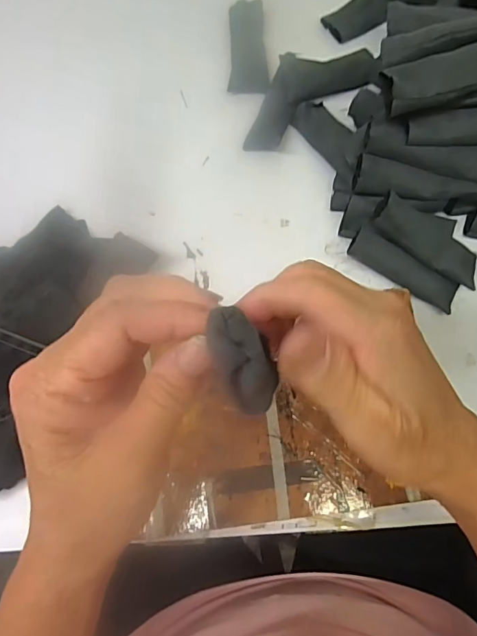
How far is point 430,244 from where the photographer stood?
1.216 ft

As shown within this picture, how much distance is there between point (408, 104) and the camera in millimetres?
328

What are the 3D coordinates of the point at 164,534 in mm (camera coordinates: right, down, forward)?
(-57, 167, 341)

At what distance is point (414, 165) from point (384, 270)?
0.09 metres

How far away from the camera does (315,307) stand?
6.71 inches

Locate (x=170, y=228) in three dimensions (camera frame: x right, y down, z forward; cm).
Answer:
(-6.4, -8.5, 43.2)

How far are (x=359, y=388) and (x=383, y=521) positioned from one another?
24.2 cm

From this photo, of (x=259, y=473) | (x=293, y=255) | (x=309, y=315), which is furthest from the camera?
(x=293, y=255)

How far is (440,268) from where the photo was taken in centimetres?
37.7

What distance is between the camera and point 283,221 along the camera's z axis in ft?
1.41

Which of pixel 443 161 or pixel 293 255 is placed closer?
pixel 443 161

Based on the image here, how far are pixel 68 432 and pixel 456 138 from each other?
0.36 m

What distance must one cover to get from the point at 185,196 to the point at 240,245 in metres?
0.07

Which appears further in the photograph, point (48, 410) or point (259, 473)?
point (259, 473)

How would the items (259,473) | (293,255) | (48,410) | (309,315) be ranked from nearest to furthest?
(48,410), (309,315), (259,473), (293,255)

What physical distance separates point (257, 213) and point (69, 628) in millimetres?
349

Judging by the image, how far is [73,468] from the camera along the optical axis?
0.15 metres

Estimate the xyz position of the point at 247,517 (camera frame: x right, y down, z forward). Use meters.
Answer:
(0.007, 0.156, 0.342)

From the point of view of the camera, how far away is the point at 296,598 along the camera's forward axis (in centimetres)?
33.1

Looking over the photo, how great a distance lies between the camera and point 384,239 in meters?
0.39

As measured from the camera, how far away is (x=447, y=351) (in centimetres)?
38.7

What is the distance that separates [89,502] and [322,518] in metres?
0.25

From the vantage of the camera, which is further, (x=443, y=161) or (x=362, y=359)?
(x=443, y=161)
